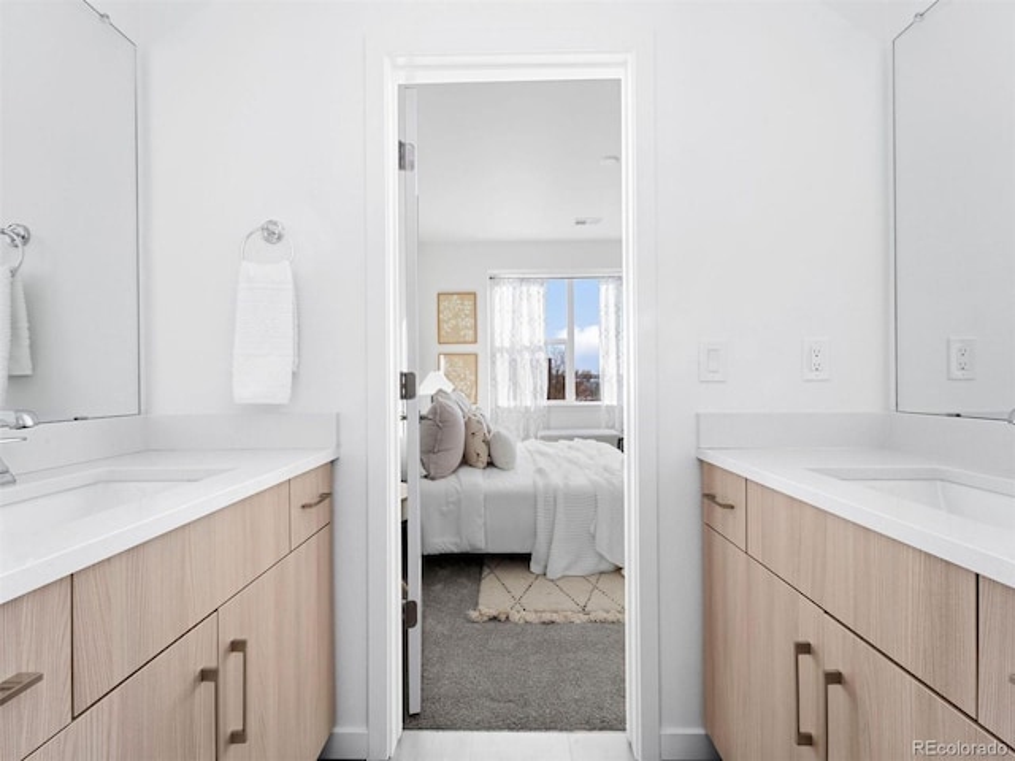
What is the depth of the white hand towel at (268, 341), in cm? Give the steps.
Edges: (264, 262), (263, 404)
Actual size ≈ 39.1 cm
Size in pixels = √((264 − 263)² + (404 − 262)²) = 142 px
Focal length ≈ 610 px
Distance = focal length × actual size ÷ size in pixels = 610 × 39.1 ÷ 142 = 168.0 cm
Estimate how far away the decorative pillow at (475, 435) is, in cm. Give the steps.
Edges: (477, 410), (477, 468)
Actual size ≈ 35.2 cm
Size in pixels = 468 − 410 = 58 px
Distance = focal length × actual size ÷ size in pixels = 610 × 35.2 ÷ 58 = 370.2 cm
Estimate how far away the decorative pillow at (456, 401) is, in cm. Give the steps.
Edges: (434, 393), (473, 411)
Actual size ≈ 27.6 cm
Size in pixels = √((473 − 434)² + (411 − 393)²) = 43 px
Distance = focal length × actual size ÷ size in pixels = 610 × 27.6 ÷ 43 = 391.5 cm
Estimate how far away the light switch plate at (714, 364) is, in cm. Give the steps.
Edges: (712, 341), (712, 383)
Actual size ≈ 11.9 cm
Size in pixels = 383 − 341 = 42 px
Distance = focal length × actual size ÷ size in pixels = 610 × 11.9 ÷ 42 = 172.8 cm
